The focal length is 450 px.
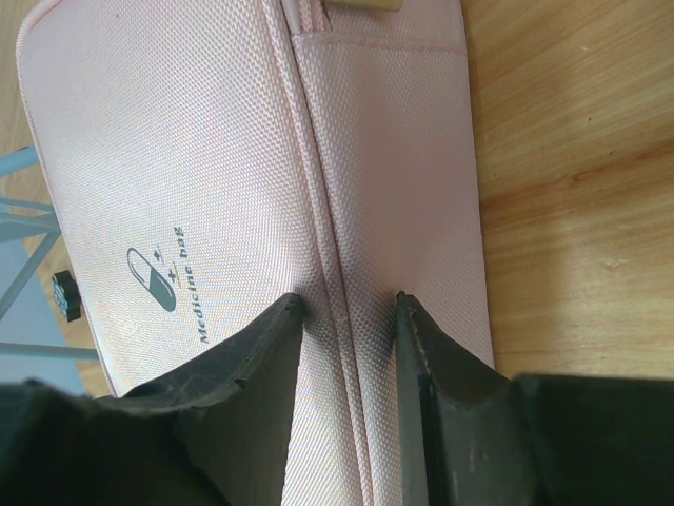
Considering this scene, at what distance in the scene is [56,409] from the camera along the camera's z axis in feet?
0.129

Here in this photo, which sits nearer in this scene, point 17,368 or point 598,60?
point 598,60

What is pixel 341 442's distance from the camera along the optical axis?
0.144 metres

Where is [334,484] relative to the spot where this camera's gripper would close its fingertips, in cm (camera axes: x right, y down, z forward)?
(-0.3, 6.0, 0.2)

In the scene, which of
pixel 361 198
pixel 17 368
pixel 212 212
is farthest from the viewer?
pixel 17 368

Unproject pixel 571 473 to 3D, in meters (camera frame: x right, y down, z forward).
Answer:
(0.016, 0.015, 0.029)

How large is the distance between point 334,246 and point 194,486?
78 millimetres

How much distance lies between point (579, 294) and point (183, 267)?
6.20 inches

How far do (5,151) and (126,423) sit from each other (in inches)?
33.61

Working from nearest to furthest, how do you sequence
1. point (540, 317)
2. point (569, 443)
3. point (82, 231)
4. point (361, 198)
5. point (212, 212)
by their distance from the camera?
point (569, 443), point (361, 198), point (212, 212), point (540, 317), point (82, 231)

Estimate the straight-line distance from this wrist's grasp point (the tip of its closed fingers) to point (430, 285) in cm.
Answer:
3.2

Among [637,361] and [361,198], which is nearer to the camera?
[361,198]

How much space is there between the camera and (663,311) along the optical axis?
15.1cm

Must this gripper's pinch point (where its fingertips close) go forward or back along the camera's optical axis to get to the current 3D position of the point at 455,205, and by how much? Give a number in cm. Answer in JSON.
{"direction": "forward", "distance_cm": 1.8}

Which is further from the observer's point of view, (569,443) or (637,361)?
(637,361)

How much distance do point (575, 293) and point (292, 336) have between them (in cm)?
11.5

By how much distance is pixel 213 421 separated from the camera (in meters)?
0.066

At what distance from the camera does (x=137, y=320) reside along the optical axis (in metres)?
0.235

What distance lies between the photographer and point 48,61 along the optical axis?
21.6 centimetres

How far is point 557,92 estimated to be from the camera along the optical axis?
0.511ft

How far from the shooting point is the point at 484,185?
0.185 meters

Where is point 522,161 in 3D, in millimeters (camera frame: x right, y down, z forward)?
(73, -35, 172)

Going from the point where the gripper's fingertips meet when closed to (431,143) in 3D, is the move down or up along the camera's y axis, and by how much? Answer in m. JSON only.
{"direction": "up", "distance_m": 0.055}

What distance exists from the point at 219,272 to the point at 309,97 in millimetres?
77

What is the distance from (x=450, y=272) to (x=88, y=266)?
201 millimetres

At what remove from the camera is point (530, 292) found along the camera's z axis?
0.606 feet

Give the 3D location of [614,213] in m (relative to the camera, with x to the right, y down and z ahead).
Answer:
(0.098, -0.014, 0.154)
